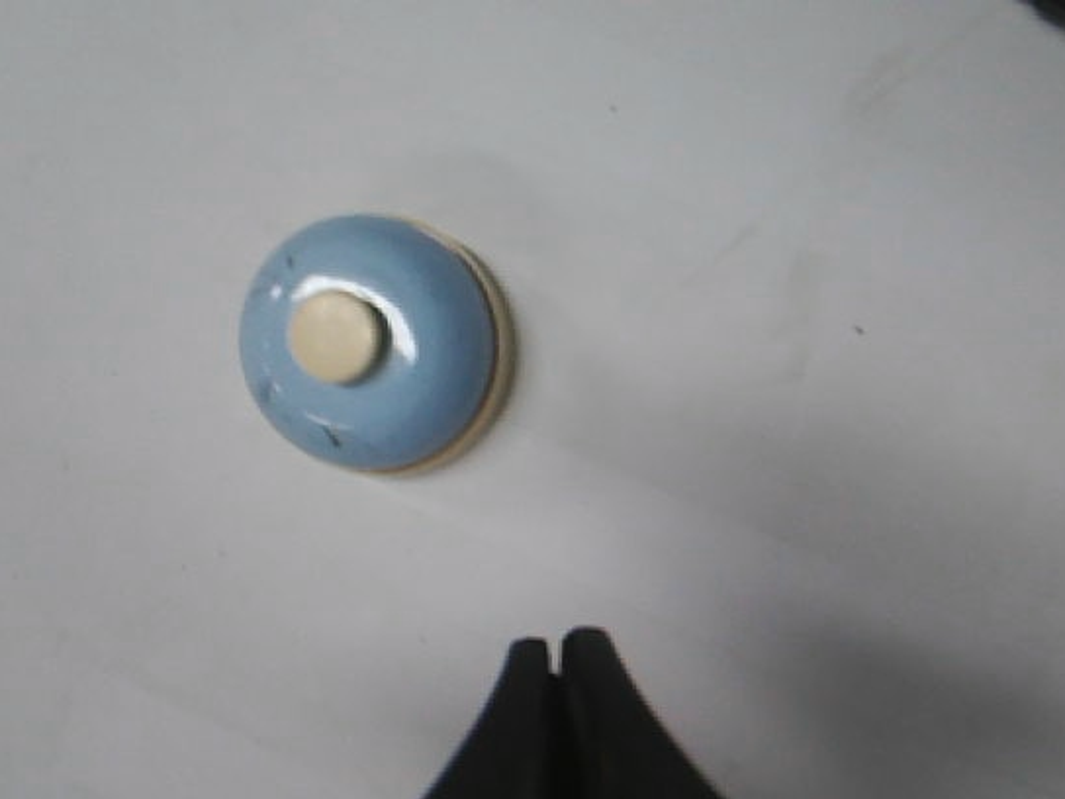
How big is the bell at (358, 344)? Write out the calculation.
Real span ≈ 6.3 cm
Endpoints: (241, 344), (511, 344)
Apparent span = 511 - 241 = 270 px
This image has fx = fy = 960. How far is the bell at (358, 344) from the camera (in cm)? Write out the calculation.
Depth = focal length * real span / apparent span = 960 * 6.3 / 270 = 22.4 cm
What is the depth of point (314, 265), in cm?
21.1
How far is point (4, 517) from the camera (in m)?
0.26
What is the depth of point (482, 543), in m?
0.24
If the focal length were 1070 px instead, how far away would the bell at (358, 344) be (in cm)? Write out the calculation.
Depth = focal length * real span / apparent span = 1070 * 6.3 / 270 = 25.0 cm
